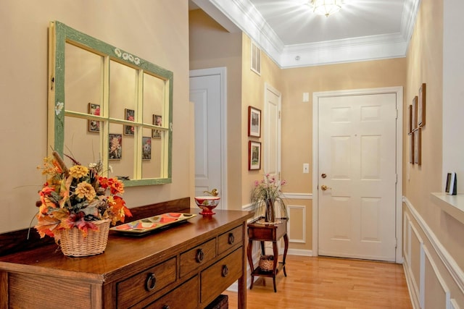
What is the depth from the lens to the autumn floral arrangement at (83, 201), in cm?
121.4
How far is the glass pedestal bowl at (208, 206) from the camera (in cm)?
221.1
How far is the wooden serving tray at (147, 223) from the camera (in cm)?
175.2
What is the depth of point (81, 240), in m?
1.234
